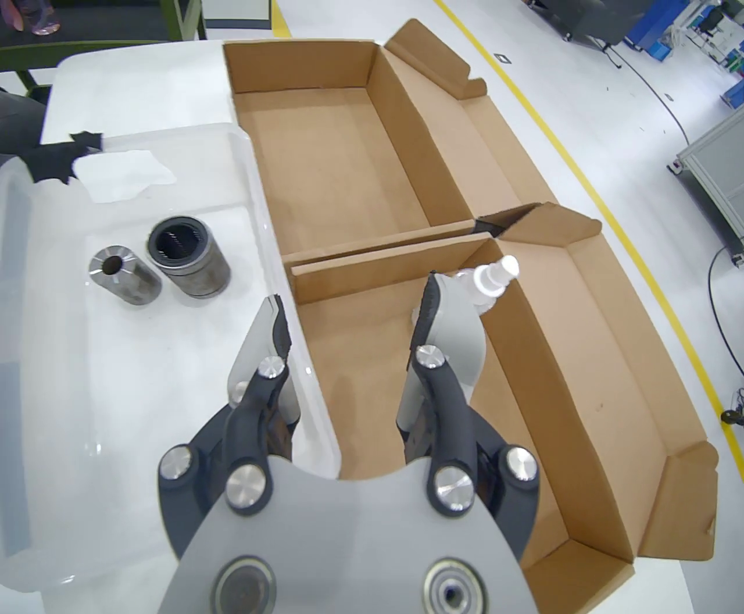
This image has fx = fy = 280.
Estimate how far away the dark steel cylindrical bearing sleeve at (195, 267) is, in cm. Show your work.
Actual span ~ 7.9 cm
Endpoints: (164, 220), (214, 295)
Span in pixels = sqrt((214 - 164)**2 + (295 - 220)**2) = 90 px
Depth = focal length * actual span / span in pixels = 280 * 7.9 / 90 = 24.6 cm
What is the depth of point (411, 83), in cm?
38.0
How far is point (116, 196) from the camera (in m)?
0.258
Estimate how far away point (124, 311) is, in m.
0.262
